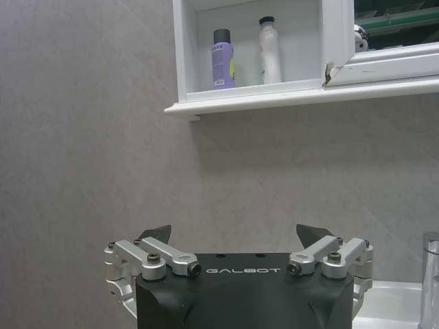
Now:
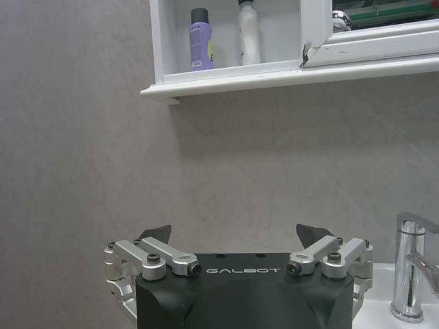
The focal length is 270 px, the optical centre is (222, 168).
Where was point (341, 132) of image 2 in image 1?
[363, 149]
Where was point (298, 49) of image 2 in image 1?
[318, 67]
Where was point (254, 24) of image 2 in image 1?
[275, 43]
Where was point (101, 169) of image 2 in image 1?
[122, 183]
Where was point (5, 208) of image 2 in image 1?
[29, 219]
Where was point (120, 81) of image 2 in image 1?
[142, 98]
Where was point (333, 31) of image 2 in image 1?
[356, 51]
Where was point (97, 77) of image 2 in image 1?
[119, 93]
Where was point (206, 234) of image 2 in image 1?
[225, 249]
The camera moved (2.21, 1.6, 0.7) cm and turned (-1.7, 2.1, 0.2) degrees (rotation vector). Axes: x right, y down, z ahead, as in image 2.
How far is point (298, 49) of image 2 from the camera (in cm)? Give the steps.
Same point in image 1: (318, 67)
Lens distortion: small
Corrected for the turn = (318, 67) rotated by (1.7, -2.1, -0.2) degrees = (308, 59)
Parallax in x = 308 - 298 = 10 px
Pixels from centre = 308 - 222 = 86 px
Depth = (focal length * move right - pixels from centre * move ahead) / parallax = (270 * 2.21 - 86 * 0.7) / 10 = (596.7 - 60.2) / 10 = 536.5 / 10 = 53.6 cm
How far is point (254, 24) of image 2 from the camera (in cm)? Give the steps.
Same point in image 1: (275, 43)
Lens distortion: small
Corrected for the turn = (275, 43) rotated by (1.7, -2.1, -0.2) degrees = (265, 34)
Parallax in x = 265 - 254 = 11 px
Pixels from centre = 265 - 222 = 43 px
Depth = (focal length * move right - pixels from centre * move ahead) / parallax = (270 * 2.21 - 43 * 0.7) / 11 = (596.7 - 30.1) / 11 = 566.6 / 11 = 51.5 cm
